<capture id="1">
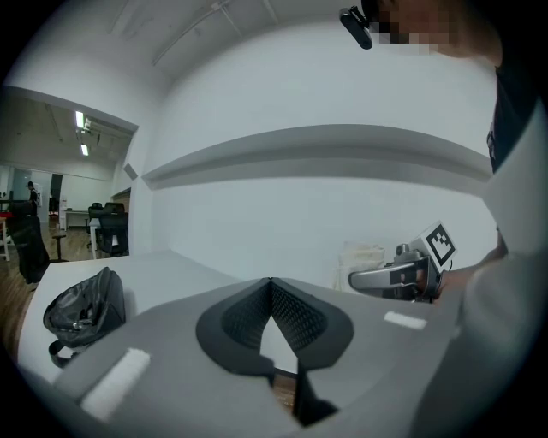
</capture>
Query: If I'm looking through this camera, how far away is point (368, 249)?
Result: 0.178 meters
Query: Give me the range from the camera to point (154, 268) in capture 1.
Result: 0.632 meters
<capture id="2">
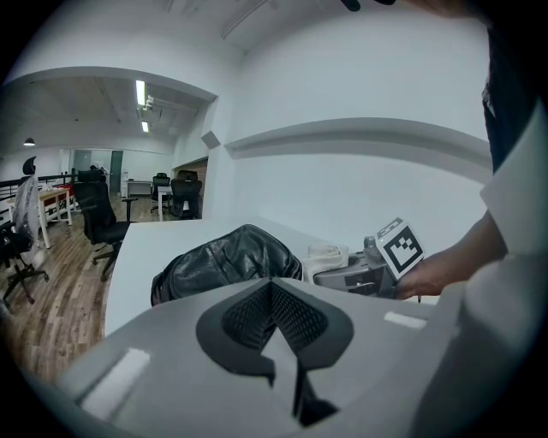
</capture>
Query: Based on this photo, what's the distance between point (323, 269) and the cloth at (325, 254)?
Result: 0.027 meters
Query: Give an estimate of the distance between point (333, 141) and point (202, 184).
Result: 2.283 meters
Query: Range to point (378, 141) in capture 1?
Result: 0.420 meters
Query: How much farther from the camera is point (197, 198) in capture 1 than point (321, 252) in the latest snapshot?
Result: 0.649 meters
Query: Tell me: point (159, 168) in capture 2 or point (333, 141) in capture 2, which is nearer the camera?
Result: Point (333, 141) in capture 2
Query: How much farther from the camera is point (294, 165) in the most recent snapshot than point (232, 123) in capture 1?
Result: 0.407 meters
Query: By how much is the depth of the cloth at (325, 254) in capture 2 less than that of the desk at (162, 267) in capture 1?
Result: 0.459 meters
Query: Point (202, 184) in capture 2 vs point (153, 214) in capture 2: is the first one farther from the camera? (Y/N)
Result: N
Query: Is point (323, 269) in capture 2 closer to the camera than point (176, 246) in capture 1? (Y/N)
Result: Y
